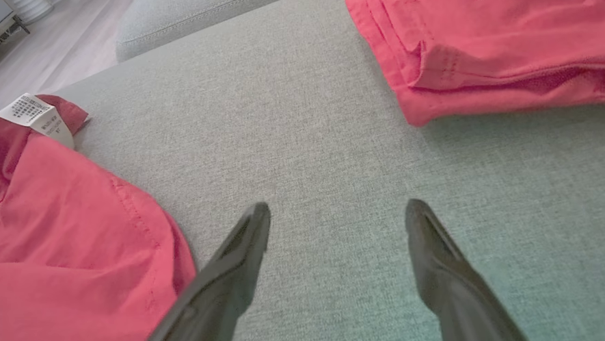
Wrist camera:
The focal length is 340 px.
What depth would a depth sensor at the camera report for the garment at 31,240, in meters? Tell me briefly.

Somewhere near 0.224 m.

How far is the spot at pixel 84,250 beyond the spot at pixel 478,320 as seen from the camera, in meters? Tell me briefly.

It's 0.138 m deeper.

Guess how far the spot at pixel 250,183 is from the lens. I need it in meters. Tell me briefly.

0.198 m.

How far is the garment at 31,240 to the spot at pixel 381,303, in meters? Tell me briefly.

Straight line: 0.223 m.

